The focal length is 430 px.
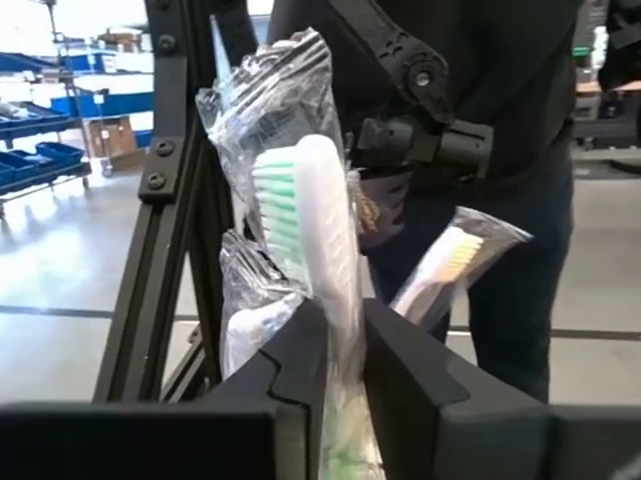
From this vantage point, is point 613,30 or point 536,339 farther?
point 536,339

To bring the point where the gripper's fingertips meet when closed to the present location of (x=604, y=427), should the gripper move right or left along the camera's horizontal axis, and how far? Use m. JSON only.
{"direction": "right", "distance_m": 0.017}

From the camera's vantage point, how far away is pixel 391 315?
93 mm

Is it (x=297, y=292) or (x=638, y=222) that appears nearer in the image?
(x=297, y=292)

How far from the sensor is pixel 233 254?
13.1 cm

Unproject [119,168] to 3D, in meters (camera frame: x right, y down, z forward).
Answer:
(-2.517, -0.894, 5.312)

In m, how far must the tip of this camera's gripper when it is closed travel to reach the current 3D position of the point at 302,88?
0.061

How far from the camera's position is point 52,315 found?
2244 mm

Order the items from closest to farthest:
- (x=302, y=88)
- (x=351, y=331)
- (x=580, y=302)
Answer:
(x=351, y=331), (x=302, y=88), (x=580, y=302)

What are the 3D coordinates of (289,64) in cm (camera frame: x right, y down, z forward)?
(-0.9, -4.8, 11.8)

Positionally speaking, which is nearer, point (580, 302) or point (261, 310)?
point (261, 310)

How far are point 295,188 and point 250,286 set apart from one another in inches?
1.57

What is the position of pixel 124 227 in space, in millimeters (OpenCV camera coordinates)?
(-1663, -107, 3609)

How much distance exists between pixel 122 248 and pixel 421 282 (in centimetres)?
329.6

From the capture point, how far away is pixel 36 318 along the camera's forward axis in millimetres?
2221

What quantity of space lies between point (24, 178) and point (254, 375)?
5.041m

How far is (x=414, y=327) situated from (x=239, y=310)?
0.181 ft

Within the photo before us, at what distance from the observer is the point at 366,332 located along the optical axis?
0.308 feet

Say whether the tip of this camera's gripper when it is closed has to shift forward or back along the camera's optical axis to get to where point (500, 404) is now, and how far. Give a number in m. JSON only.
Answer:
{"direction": "back", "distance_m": 0.051}

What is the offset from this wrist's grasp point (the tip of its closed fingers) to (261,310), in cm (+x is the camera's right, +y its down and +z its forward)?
(-2.2, 0.0, 0.6)

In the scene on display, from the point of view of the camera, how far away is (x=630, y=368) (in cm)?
181.6

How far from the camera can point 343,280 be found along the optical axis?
0.095 metres

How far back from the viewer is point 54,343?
78.05 inches

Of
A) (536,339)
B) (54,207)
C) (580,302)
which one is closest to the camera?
(536,339)

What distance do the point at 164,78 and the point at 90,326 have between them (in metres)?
2.257

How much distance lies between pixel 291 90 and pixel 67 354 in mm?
2183

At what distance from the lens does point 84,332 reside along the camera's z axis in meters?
2.063
